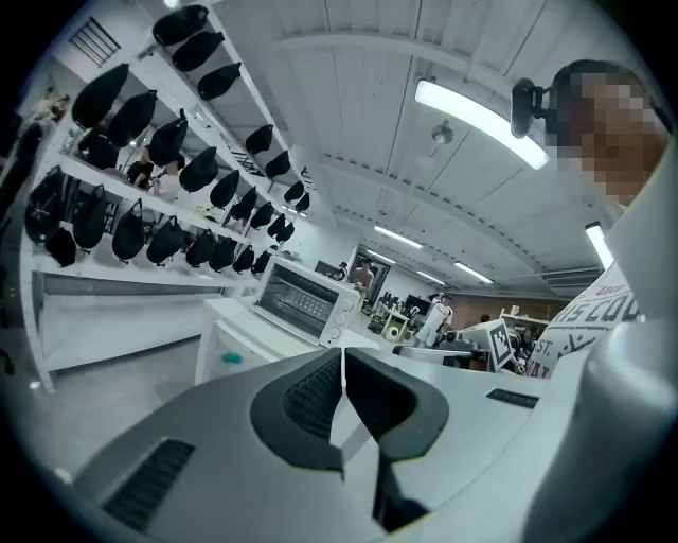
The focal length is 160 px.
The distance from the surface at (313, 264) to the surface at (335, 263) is 0.69 meters.
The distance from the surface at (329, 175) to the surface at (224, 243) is 2.76 meters.
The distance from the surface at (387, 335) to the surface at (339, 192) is 3.93 meters.
